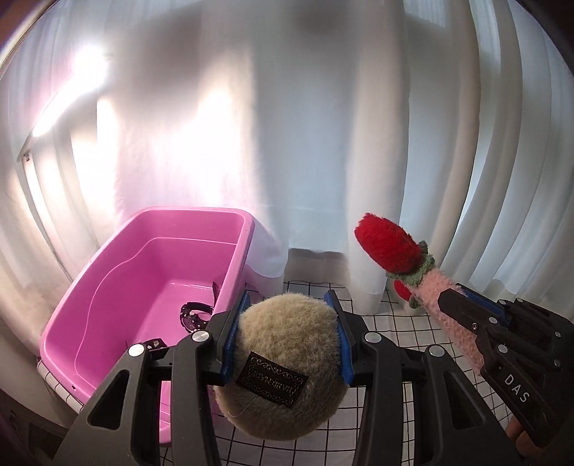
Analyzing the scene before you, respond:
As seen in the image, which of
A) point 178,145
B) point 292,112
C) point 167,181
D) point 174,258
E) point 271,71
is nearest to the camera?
point 271,71

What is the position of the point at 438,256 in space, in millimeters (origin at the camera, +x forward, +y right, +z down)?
(332, 276, 31)

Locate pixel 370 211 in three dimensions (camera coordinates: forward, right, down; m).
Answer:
(0.301, 0.121, -0.041)

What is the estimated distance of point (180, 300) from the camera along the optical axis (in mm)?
410

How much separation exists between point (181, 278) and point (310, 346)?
1.425 ft

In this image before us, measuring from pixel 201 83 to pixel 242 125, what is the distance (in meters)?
0.135

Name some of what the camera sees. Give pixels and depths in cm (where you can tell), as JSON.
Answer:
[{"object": "beige fluffy pompom hair tie", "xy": [283, 366]}, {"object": "dark hair clip", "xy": [194, 315], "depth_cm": 33.3}, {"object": "pink plastic bin", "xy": [108, 287], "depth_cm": 26.6}]

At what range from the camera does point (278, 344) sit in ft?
0.253

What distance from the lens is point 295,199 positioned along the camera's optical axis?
398 millimetres

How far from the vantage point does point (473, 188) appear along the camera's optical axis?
0.273 m

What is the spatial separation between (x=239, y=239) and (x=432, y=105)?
0.362 metres

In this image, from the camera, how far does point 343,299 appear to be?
448 mm

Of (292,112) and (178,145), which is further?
(178,145)

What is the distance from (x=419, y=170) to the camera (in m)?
0.321

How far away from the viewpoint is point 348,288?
1.508 feet

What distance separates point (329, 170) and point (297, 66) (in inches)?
7.48

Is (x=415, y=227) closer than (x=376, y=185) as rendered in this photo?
No

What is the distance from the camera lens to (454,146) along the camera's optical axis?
24.3 centimetres
